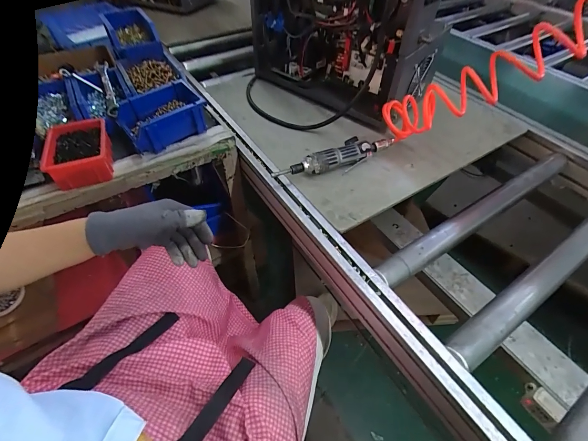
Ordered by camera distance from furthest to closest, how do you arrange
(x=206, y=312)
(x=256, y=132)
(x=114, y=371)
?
1. (x=256, y=132)
2. (x=206, y=312)
3. (x=114, y=371)

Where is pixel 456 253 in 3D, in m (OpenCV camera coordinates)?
(0.539, 0.109, 1.004)

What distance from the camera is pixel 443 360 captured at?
40.0 cm

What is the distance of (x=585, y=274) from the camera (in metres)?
1.26

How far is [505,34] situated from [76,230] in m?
1.83

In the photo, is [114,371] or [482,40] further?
[482,40]

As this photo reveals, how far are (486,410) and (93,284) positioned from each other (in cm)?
89.3

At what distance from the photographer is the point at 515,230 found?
57.54 inches

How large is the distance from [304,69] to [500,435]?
0.85 m

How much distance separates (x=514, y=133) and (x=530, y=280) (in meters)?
0.40

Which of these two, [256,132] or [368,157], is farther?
[256,132]

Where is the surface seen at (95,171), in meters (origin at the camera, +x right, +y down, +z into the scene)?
(-0.351, -0.087, 0.537)

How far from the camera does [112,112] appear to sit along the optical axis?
628mm

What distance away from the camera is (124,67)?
71.6 cm

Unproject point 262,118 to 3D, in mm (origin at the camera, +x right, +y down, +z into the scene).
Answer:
(-78, -254, 757)

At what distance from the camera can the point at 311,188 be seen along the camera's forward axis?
0.60m

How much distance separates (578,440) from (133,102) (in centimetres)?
88.7

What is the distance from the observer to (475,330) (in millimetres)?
442

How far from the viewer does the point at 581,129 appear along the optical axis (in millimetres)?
1194

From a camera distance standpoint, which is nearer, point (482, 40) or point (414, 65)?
point (414, 65)

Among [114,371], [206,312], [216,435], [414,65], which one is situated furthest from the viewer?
[414,65]

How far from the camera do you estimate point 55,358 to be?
1.476 feet

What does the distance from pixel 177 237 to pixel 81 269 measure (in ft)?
1.81
